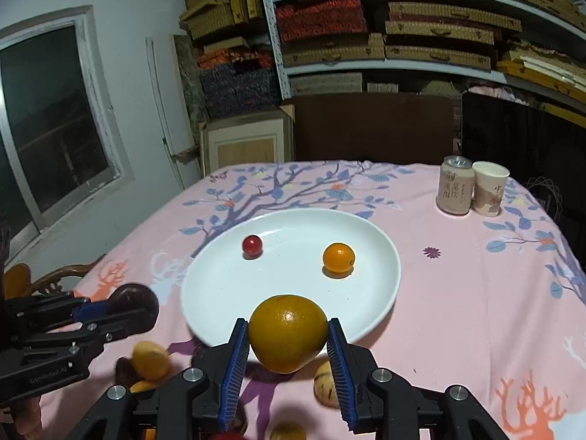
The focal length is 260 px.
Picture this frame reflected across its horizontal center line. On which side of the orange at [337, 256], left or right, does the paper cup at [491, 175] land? Right.
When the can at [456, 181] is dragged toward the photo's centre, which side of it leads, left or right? Left.
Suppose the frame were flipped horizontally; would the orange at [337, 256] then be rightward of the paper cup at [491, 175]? Yes.
